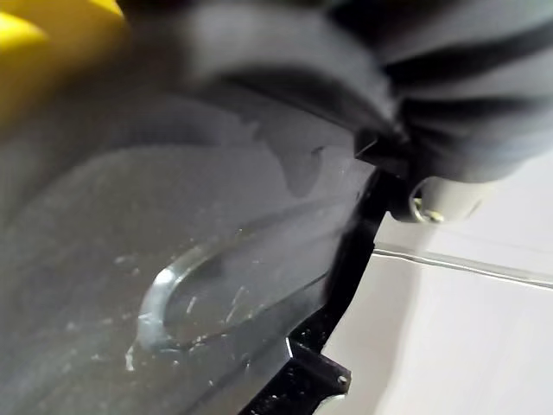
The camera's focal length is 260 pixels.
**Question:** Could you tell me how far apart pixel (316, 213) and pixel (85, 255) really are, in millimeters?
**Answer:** 67

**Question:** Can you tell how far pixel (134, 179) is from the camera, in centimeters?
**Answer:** 4.8

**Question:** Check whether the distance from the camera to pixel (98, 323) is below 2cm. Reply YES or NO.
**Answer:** NO

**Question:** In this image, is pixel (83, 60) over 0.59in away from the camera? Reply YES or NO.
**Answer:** YES

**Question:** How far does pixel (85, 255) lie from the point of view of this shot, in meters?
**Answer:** 0.046

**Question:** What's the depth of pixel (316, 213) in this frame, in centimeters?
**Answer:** 9.3

